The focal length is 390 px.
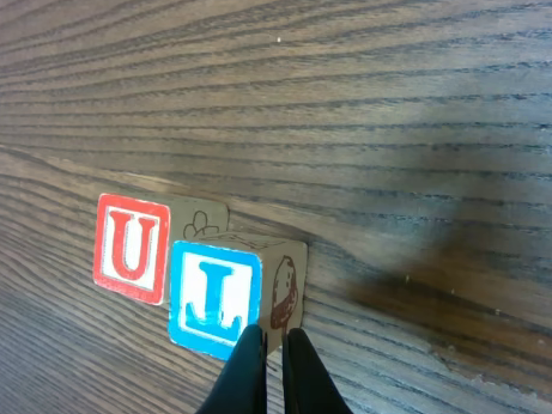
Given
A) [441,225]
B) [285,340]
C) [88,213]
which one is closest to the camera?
[285,340]

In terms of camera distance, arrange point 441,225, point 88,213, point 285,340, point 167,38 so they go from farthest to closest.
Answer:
1. point 88,213
2. point 167,38
3. point 441,225
4. point 285,340

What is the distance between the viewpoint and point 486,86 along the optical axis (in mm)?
102

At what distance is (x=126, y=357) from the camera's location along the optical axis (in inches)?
6.45

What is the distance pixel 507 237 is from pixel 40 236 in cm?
19.6

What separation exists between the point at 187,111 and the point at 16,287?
5.32 inches

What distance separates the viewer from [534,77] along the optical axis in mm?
97

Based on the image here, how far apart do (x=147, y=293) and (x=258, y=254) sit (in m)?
0.040

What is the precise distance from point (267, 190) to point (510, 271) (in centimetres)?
7.5

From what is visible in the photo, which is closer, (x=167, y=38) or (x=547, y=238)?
(x=547, y=238)

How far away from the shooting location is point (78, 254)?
177mm

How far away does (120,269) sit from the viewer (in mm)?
122

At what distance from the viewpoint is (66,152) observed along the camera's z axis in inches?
7.06

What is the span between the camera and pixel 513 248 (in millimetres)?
99

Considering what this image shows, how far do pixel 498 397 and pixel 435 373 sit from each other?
0.054 ft

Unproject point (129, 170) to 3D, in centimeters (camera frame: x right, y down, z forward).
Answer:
(-6.0, -1.5, 16.1)

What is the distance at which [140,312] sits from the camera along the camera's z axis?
0.160m

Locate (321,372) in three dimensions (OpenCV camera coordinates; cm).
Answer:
(0.8, 3.0, 7.0)

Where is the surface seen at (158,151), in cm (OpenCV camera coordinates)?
(-4.6, -2.2, 15.4)

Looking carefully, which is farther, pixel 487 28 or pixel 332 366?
pixel 332 366

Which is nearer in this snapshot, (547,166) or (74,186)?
(547,166)

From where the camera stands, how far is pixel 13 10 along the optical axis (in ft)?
0.641

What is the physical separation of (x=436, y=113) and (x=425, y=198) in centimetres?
2.4
